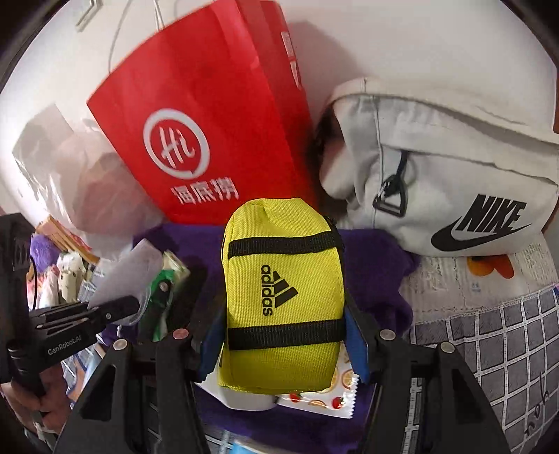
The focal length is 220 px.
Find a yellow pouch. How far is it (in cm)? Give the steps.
Location: (282, 253)
Opposite edges: (227, 294), (344, 297)
Apparent size = sqrt((344 - 227)**2 + (297 - 294)**2) = 117 px
True size ~ 5.6 cm
Distance = focal length * true size / apparent size = 220 * 5.6 / 117 = 10.5 cm
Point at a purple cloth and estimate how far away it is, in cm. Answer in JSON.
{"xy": [377, 264], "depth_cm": 18.2}
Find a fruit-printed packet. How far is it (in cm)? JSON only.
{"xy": [336, 401], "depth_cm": 11.6}
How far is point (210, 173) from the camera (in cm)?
20.7
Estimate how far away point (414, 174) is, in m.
0.16
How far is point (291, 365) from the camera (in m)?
0.09
